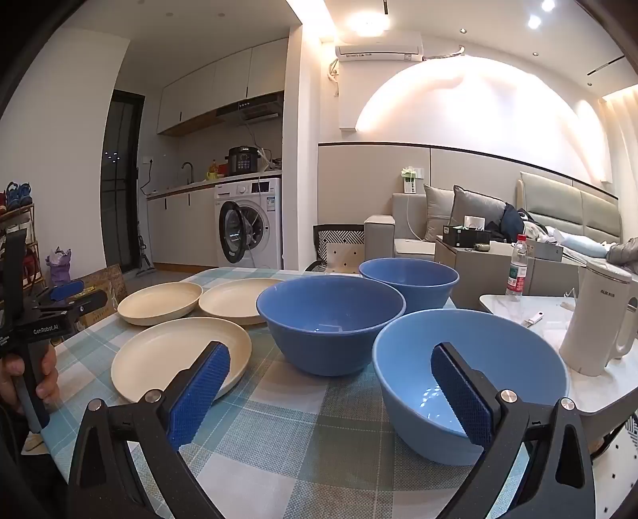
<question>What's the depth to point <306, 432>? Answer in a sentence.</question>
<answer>It's about 0.19 m away.</answer>
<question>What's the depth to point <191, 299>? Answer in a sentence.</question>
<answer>It's about 0.46 m away.</answer>
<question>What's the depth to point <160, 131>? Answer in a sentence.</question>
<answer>It's about 2.02 m away.</answer>
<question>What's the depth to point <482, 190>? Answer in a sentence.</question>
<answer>It's about 1.83 m away.</answer>
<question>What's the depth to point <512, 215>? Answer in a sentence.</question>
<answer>It's about 1.32 m away.</answer>
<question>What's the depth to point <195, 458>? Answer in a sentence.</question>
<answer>It's about 0.14 m away.</answer>
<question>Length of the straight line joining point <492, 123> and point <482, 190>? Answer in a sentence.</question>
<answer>I get 0.74 m.</answer>
